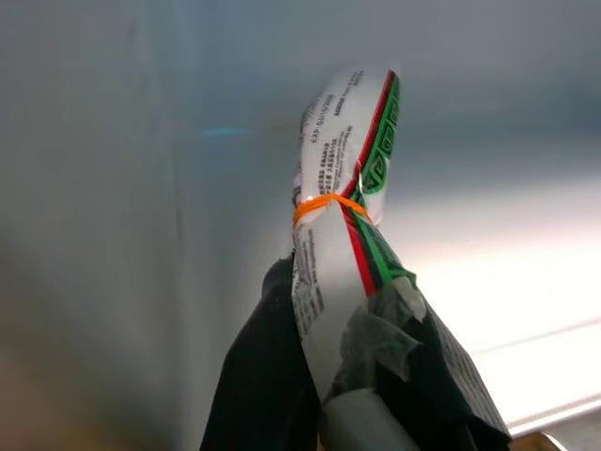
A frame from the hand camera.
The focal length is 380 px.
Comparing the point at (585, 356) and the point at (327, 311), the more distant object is the point at (585, 356).
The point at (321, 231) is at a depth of 7.2 cm.
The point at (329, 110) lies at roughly 10.7 cm from the camera.
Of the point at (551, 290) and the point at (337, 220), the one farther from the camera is the point at (551, 290).
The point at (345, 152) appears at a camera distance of 9.6 cm.
